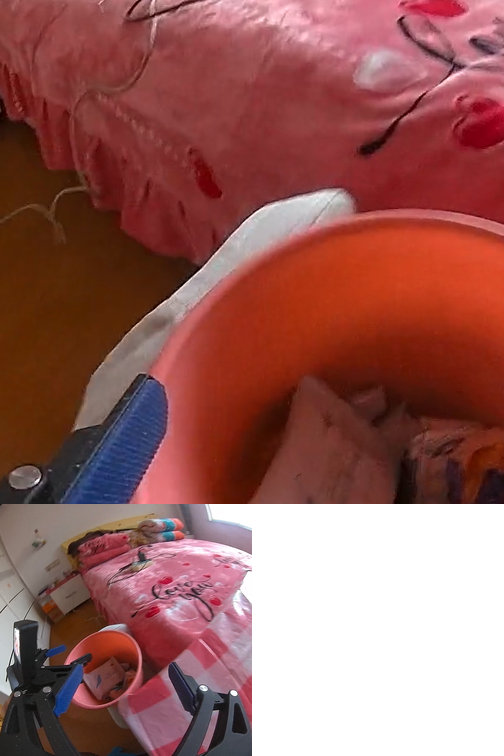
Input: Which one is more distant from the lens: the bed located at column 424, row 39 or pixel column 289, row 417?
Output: the bed located at column 424, row 39
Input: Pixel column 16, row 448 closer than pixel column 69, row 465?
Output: no
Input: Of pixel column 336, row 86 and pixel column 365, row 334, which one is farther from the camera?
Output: pixel column 336, row 86
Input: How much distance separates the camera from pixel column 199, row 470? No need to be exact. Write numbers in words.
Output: nineteen centimetres
